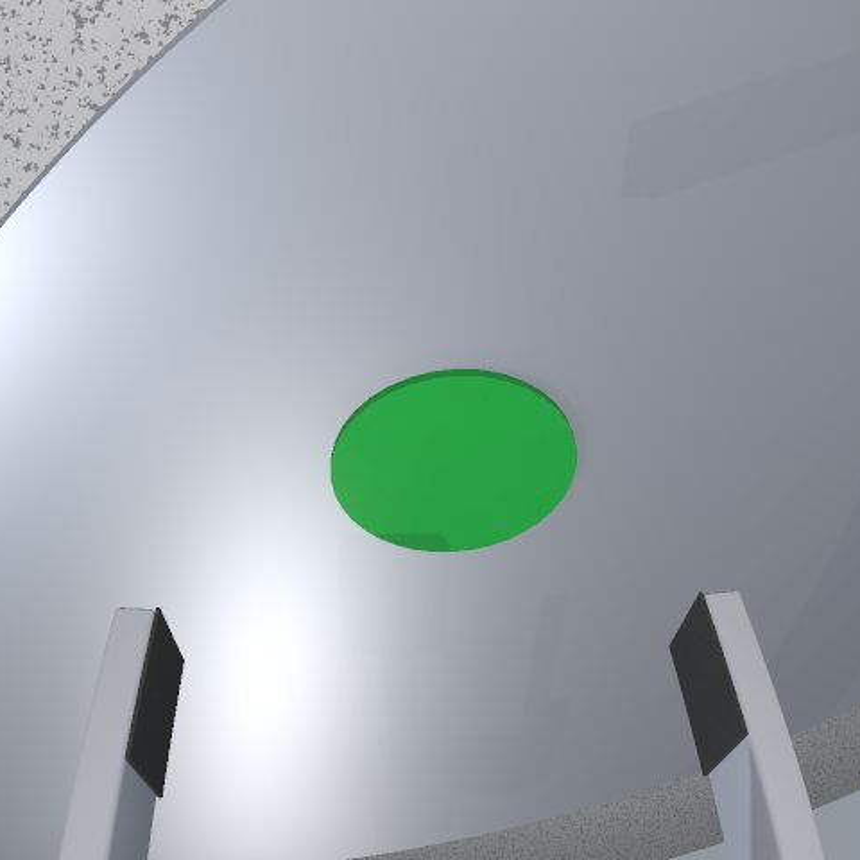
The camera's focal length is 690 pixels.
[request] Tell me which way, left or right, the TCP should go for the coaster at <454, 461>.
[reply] From the hand's current position, the coaster at <454, 461> is to the right.
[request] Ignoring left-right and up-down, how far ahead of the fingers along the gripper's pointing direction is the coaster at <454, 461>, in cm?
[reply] Depth-wise, along the approach, the coaster at <454, 461> lies in front of the fingers by 11.4 centimeters.
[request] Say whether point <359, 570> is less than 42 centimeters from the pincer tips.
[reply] yep
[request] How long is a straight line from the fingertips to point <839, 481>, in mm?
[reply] The gap between the jaw tips and point <839, 481> is about 254 millimeters.
